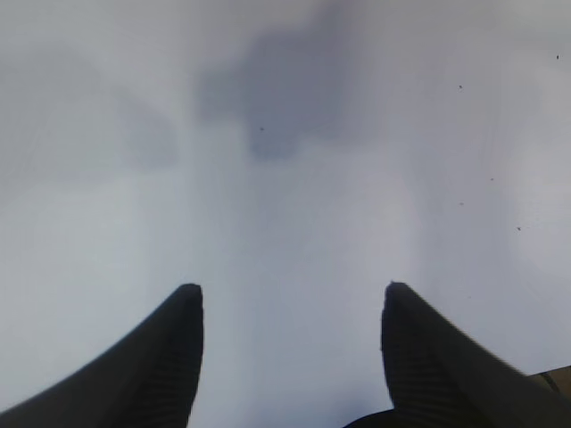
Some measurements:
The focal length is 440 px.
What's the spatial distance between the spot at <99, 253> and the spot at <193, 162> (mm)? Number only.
65

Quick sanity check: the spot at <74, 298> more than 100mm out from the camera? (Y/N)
Y

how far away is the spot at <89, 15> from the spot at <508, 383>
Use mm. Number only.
213

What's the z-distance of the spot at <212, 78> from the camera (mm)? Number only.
218

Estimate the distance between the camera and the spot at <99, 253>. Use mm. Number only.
222

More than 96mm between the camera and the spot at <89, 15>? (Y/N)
Y

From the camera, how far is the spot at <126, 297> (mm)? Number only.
229

